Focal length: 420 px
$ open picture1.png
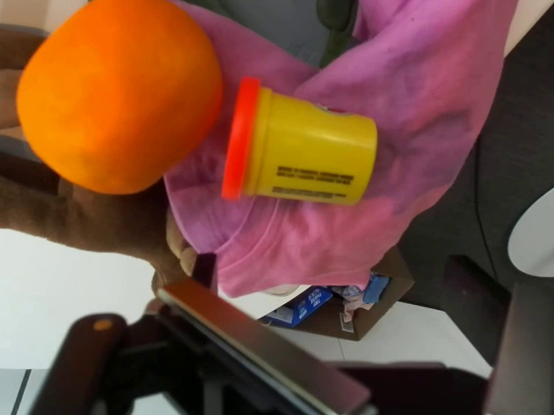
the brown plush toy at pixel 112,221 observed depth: 22.1 centimeters
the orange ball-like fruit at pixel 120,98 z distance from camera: 12.4 centimeters
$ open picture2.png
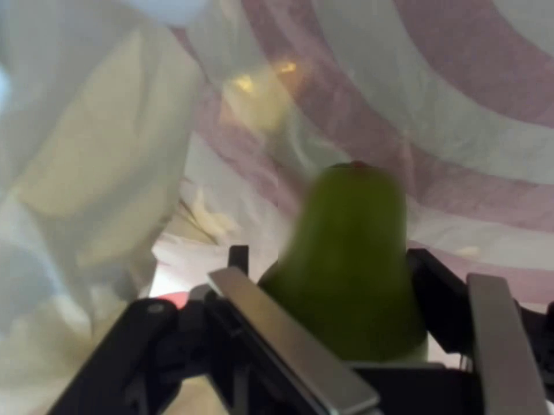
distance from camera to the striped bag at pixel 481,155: 14.3 centimeters
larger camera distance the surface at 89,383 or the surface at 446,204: The surface at 446,204
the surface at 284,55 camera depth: 13.2 centimeters
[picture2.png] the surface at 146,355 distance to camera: 9.1 centimeters
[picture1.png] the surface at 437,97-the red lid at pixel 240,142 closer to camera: The red lid at pixel 240,142
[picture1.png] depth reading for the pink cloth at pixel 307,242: 21.3 centimeters
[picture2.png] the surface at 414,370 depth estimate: 9.5 centimeters
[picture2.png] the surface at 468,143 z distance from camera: 14.1 centimeters
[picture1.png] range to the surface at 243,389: 9.0 centimeters
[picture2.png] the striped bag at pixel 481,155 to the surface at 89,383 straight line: 13.1 centimeters
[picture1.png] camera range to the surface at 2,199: 20.6 centimeters
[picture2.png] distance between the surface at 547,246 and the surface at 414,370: 9.8 centimeters
